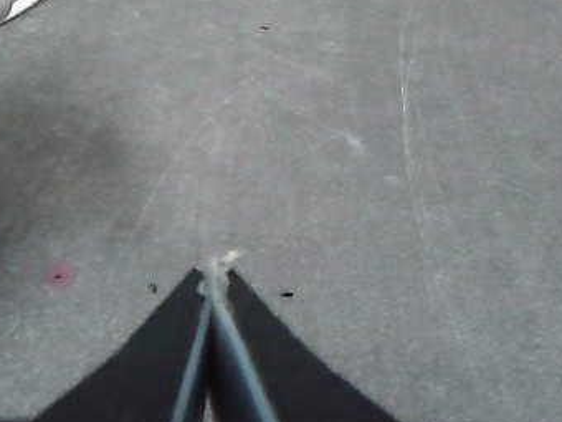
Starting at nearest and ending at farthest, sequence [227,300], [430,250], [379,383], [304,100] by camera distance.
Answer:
[227,300] → [379,383] → [430,250] → [304,100]

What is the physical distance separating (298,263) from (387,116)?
5.38 inches

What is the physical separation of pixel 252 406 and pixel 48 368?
18.2cm

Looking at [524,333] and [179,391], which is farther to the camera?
[524,333]

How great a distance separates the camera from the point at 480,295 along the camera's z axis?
0.314m

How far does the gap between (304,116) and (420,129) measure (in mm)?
63

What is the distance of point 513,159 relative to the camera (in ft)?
1.306

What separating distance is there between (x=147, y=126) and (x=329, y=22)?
18.4 centimetres

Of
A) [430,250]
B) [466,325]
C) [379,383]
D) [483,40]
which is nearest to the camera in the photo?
[379,383]

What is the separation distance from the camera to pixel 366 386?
27.0cm

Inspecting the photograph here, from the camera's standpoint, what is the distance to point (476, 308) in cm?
30.8

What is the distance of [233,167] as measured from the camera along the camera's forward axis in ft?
1.173

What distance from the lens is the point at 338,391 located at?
3.63 inches

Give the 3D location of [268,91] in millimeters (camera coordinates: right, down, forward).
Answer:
(-7, -67, 419)

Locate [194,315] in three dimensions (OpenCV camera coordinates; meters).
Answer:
(-0.013, 0.015, 0.109)

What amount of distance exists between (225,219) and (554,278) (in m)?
0.141

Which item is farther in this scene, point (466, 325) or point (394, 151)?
point (394, 151)

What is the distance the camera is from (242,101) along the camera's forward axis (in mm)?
407

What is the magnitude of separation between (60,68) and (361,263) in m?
0.207

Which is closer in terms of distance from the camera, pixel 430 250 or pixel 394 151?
pixel 430 250

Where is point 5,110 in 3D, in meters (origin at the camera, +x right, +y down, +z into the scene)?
(-0.140, -0.051, 0.367)

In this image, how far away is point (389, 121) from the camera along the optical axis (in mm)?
410

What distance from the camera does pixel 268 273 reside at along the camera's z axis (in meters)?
0.305
